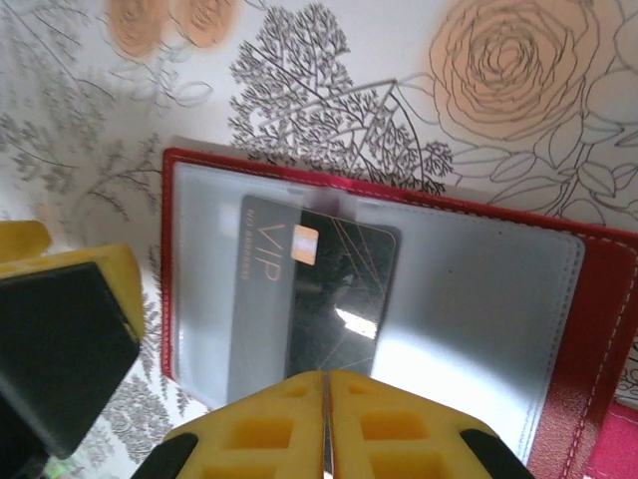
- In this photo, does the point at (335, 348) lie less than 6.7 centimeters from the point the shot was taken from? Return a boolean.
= false
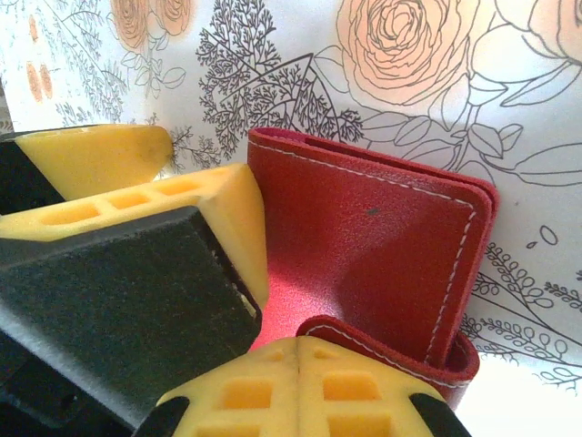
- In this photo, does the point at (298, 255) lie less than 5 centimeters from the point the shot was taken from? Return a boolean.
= false
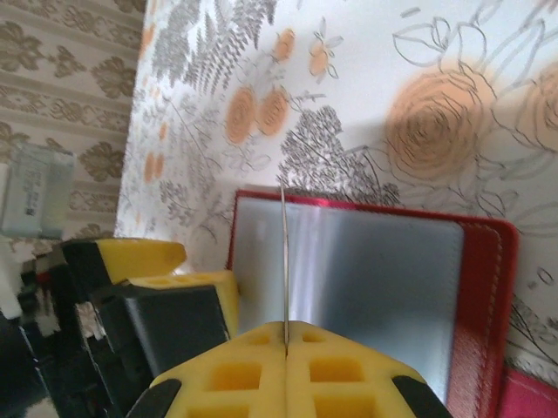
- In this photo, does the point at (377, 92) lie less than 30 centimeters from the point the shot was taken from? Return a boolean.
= true
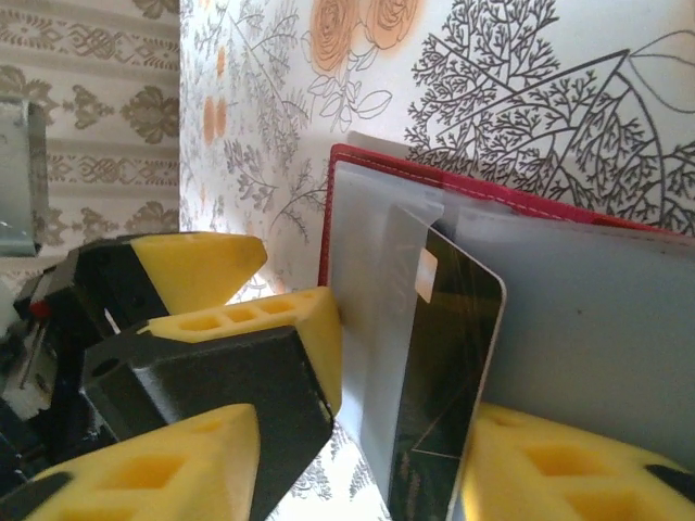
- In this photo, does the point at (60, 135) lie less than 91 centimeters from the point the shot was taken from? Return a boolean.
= true
